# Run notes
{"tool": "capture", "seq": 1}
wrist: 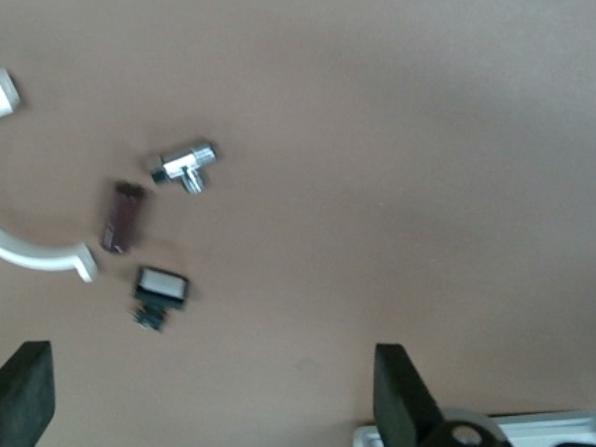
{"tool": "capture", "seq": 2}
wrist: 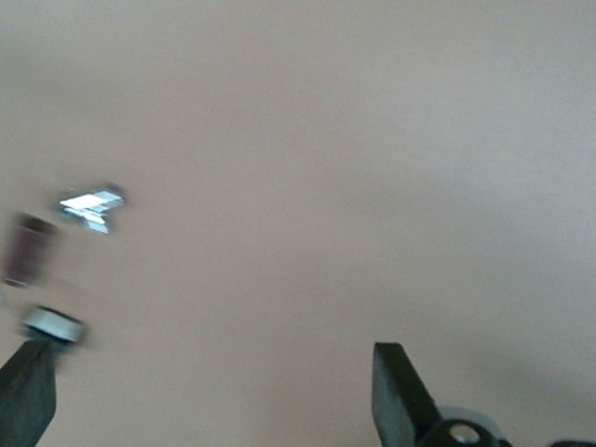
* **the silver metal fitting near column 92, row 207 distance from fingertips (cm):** 35
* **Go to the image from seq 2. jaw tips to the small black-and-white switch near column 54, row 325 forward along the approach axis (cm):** 34
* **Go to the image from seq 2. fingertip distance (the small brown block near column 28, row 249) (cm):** 39
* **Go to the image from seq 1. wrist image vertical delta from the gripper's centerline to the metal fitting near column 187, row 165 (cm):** 4 up
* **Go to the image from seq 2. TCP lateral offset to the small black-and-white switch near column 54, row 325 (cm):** 17 left
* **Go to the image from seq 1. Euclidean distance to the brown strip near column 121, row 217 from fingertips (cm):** 35
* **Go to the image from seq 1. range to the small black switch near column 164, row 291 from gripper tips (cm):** 36
